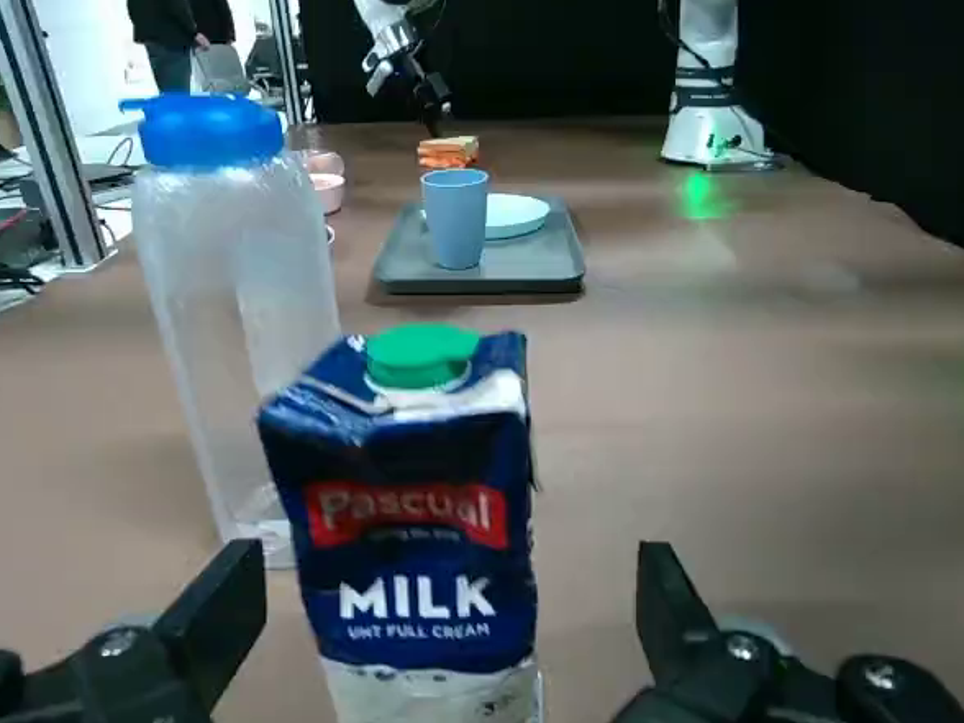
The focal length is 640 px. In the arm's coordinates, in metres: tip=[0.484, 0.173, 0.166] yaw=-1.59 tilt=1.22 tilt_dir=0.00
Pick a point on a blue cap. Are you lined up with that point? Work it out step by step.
Blue cap: at (207, 130)
Where the gripper would land if lowered straight down: (470, 714)
Gap right in the image ≈ -0.111 m
Gap up in the image ≈ 0.164 m
Image right, in the arm's axes = (cos(yaw), sin(yaw)) = (cos(-1.59), sin(-1.59)) = (-0.019, -1.000)
Image up, in the arm's axes = (-sin(yaw), cos(yaw)) = (1.000, -0.019)
Move = gap right × image right + gap up × image up = -0.111 × (-0.019, -1.000) + 0.164 × (1.000, -0.019) = (0.166, 0.108) m
Goal = tip + move = (0.484, 0.173) + (0.166, 0.108) = (0.650, 0.281) m
Length of the move = √(0.166² + 0.108²) = 0.198 m
Lined up (within 0.02 m)? 0.198 ≥ 0.02, so no
